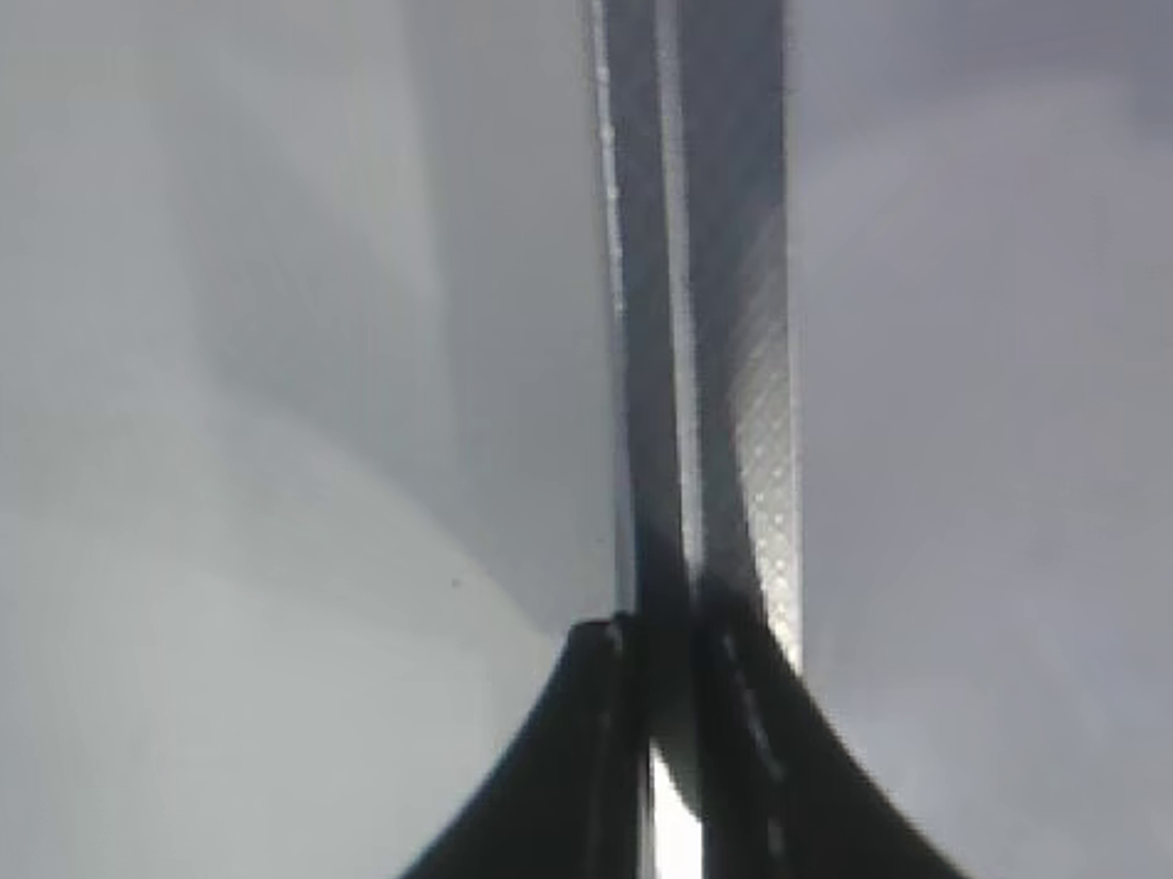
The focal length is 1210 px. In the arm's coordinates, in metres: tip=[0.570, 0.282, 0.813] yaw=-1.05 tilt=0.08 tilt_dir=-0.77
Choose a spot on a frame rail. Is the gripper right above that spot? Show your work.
Frame rail: at (709, 332)
Where the gripper would land: (673, 726)
Error right in the image ≈ 0.002 m
Error up in the image ≈ 0.044 m
Image right, in the arm's axes = (cos(yaw), sin(yaw)) = (cos(-1.05), sin(-1.05)) = (0.498, -0.867)
Image up, in the arm's axes = (-sin(yaw), cos(yaw)) = (0.867, 0.498)
Move = error right · image right + error up · image up = 0.002 · (0.498, -0.867) + 0.044 · (0.867, 0.498) = (0.039, 0.020) m
New position = tip + move = (0.570, 0.282) + (0.039, 0.020) = (0.609, 0.302) m
Length of the move = √(0.039² + 0.020²) = 0.044 m
Lined up (within 0.02 m)? 0.044 ≥ 0.02, so no
